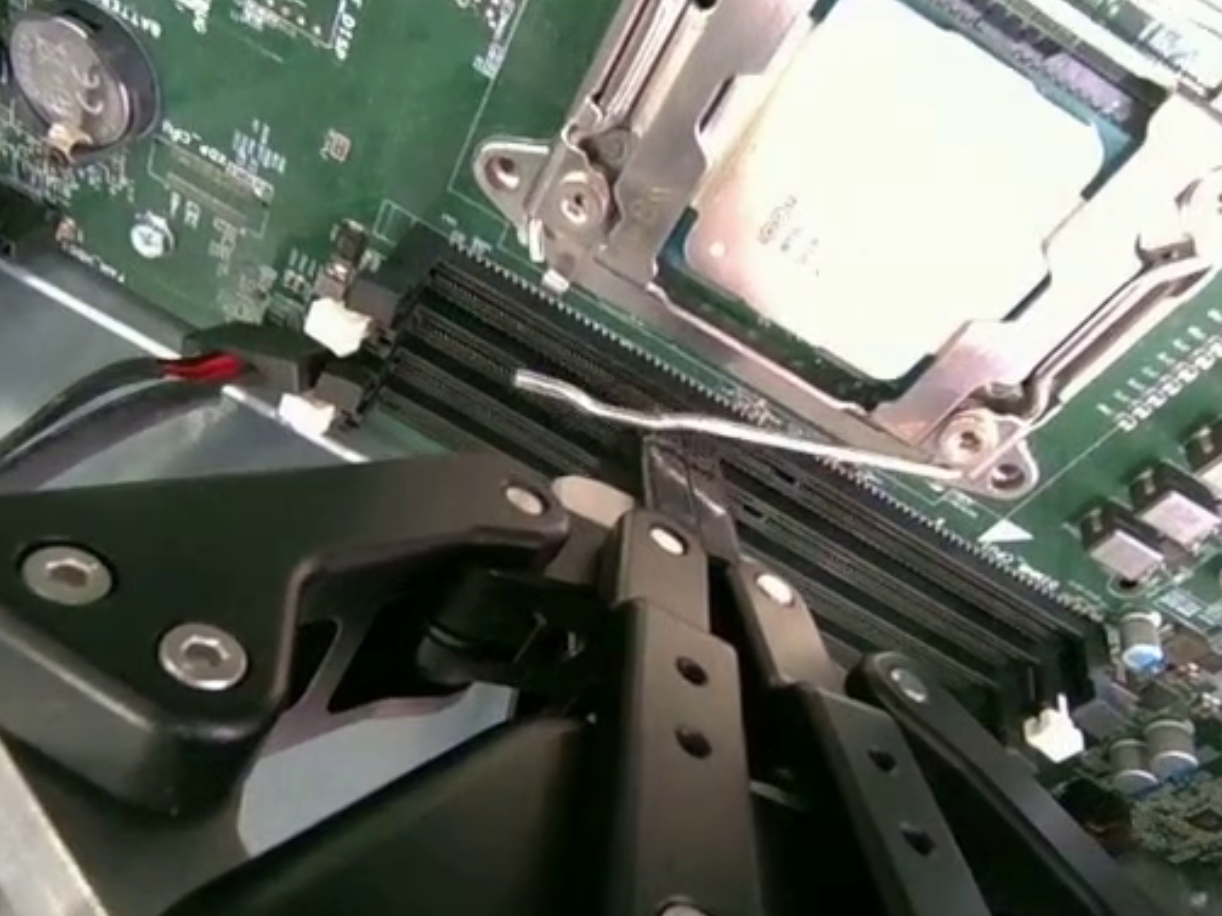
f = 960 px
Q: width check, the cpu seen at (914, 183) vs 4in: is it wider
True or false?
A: false
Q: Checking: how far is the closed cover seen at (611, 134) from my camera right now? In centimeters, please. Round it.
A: 13cm
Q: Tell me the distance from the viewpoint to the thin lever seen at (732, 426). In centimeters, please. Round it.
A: 16cm
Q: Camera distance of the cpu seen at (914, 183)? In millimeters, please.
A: 122mm
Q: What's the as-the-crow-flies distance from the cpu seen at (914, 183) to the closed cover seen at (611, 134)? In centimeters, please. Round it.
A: 4cm
